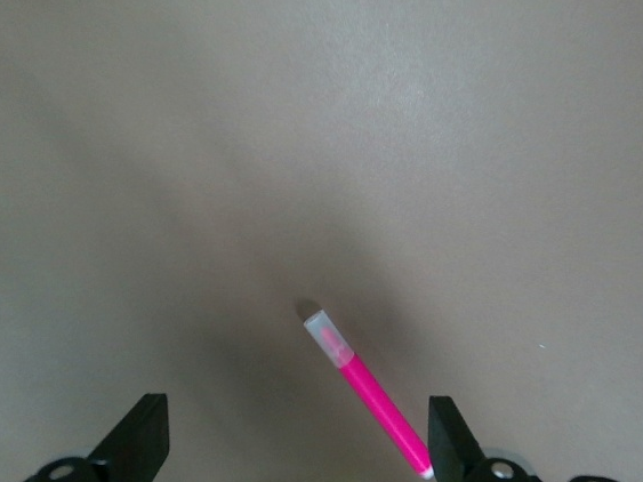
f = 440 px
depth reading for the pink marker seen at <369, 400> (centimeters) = 29
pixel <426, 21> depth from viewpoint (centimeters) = 25
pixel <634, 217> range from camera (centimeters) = 26
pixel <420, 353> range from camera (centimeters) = 29
